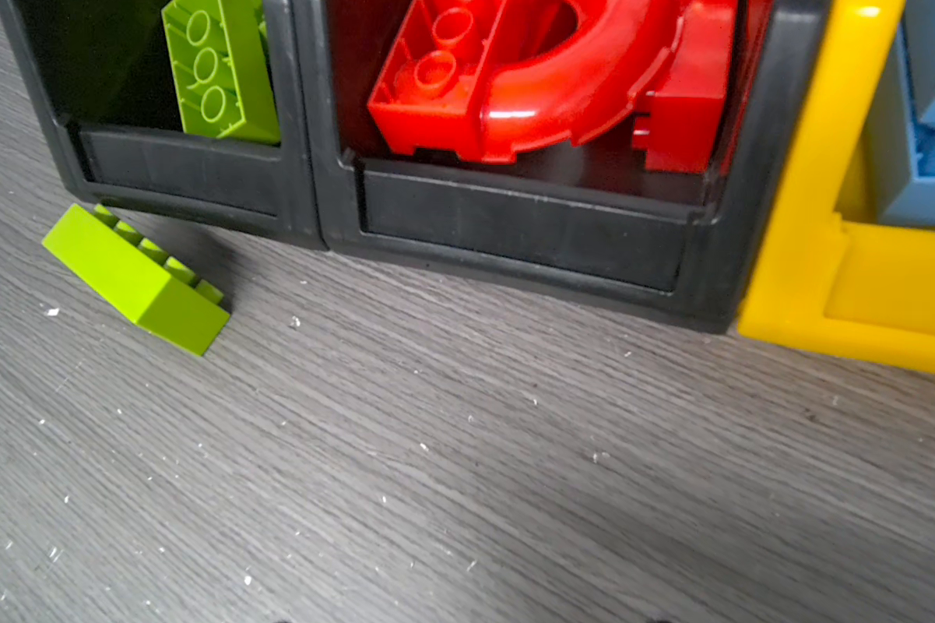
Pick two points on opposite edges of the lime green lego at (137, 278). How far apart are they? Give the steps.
True size ≈ 7.1 cm
Endpoints: (59, 222), (216, 335)
Size in pixels = sqrt((216 - 59)^2 + (335 - 222)^2) = 193 px
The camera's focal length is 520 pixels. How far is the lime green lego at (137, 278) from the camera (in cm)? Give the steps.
Depth = focal length * true size / size in pixels = 520 * 7.1 / 193 = 19.1 cm
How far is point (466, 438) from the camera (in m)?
0.166
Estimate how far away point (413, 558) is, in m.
0.158
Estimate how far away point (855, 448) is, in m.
0.140
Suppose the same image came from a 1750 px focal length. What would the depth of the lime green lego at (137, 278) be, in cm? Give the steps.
Depth = focal length * true size / size in pixels = 1750 * 7.1 / 193 = 64.4 cm
